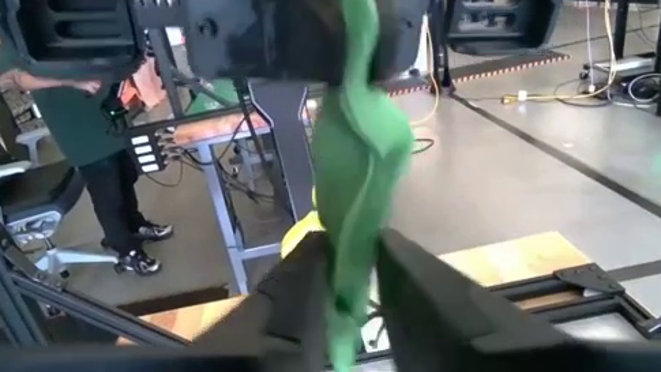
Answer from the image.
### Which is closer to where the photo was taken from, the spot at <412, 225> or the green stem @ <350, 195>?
green stem @ <350, 195>

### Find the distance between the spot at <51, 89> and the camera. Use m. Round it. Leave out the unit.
1.9

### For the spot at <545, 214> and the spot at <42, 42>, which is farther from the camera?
spot at <545, 214>

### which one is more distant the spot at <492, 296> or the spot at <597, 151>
spot at <597, 151>

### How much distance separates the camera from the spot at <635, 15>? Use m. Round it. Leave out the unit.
4.0

